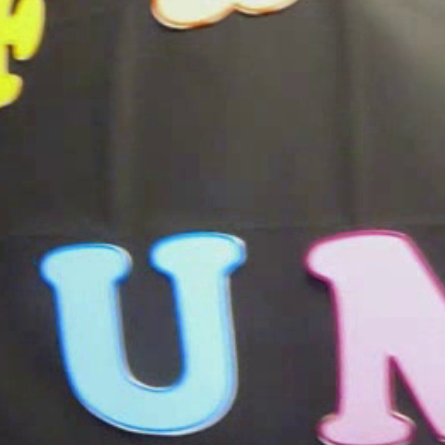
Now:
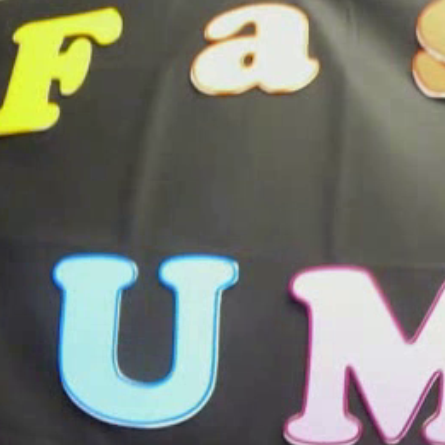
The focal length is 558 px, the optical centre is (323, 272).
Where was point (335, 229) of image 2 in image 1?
[356, 182]
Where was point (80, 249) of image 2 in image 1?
[65, 240]
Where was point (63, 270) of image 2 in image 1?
[51, 265]
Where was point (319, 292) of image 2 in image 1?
[343, 266]
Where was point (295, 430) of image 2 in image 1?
[333, 432]
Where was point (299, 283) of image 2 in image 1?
[318, 257]
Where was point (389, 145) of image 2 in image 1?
[413, 64]
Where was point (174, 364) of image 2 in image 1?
[187, 364]
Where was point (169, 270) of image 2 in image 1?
[163, 254]
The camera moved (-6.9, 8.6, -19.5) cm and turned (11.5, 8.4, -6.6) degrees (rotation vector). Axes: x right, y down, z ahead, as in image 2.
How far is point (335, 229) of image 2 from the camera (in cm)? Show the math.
In image 1: (356, 182)
Lens distortion: too large to triangulate
Depth by eye ≈ 86.7 cm
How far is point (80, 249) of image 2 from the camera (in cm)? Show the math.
In image 1: (65, 240)
Lens distortion: too large to triangulate
Depth by eye ≈ 90.2 cm
